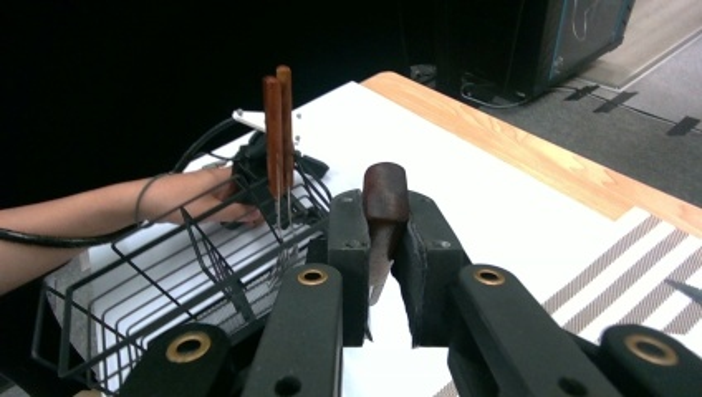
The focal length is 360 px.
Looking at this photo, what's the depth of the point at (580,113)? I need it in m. Roughly 1.497 metres.
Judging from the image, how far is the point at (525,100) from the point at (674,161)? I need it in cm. Roughly 58.6 centimetres.
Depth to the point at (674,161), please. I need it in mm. Roughly 1226 millimetres.
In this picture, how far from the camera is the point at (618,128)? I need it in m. Roughly 1.394 metres.
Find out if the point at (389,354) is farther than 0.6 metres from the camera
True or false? False.
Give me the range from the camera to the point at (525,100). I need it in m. Roughly 1.596 metres.
